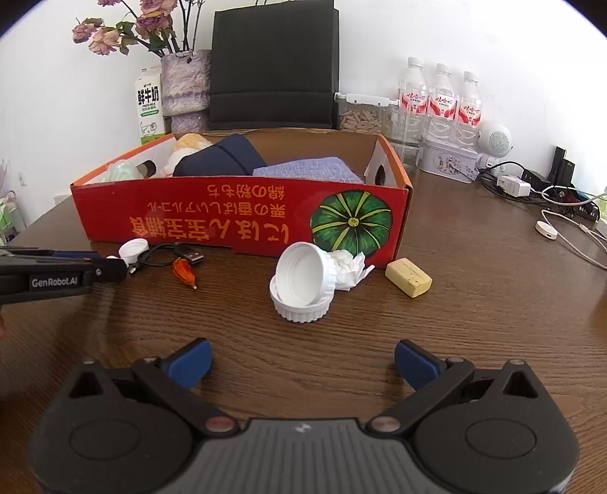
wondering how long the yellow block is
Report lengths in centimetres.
It's 3.6 centimeters long.

